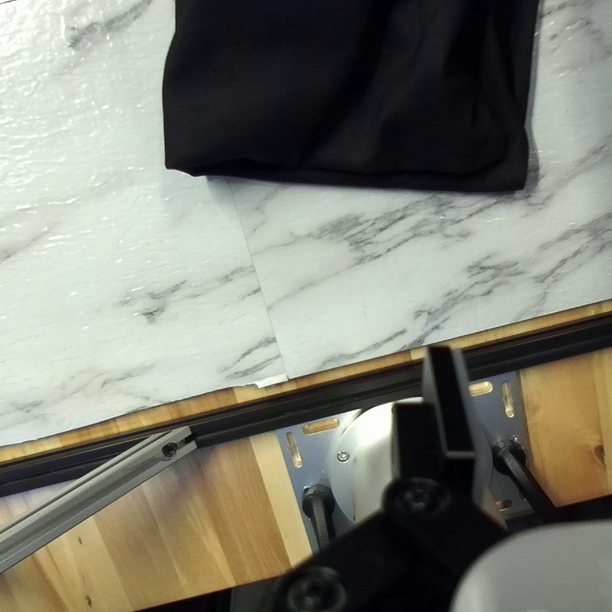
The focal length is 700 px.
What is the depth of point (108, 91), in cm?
43.2
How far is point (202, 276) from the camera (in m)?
0.477
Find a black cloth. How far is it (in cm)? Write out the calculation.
Pixel: (345, 92)
Edges: (163, 95), (528, 95)
Size in pixels = 528 − 163 = 365 px
Actual size ≈ 22.9 cm
Distance = focal length × actual size ÷ size in pixels = 700 × 22.9 ÷ 365 = 43.9 cm
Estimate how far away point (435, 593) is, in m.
0.103
